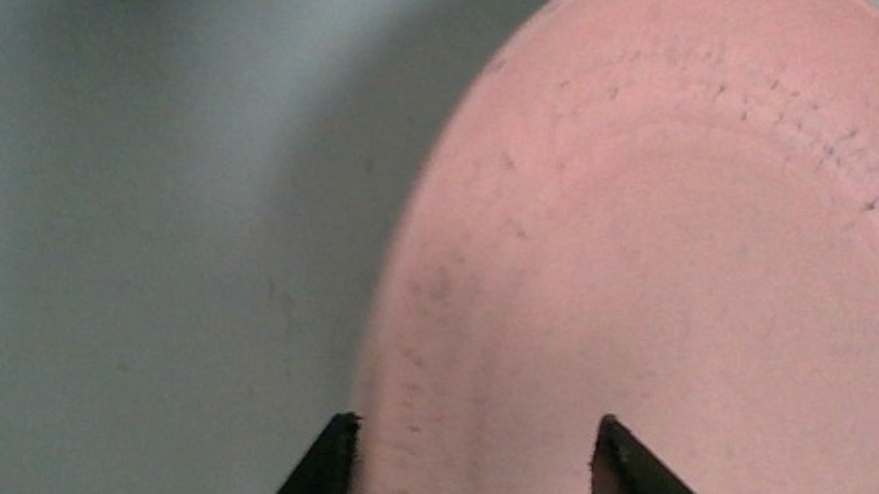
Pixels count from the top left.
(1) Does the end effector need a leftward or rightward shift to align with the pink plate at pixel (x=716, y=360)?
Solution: Right.
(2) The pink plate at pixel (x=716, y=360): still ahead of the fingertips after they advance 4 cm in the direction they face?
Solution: Yep.
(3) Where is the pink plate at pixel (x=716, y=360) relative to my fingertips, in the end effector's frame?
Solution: Right: 7.1 cm, down: 5.3 cm, forward: 8.1 cm.
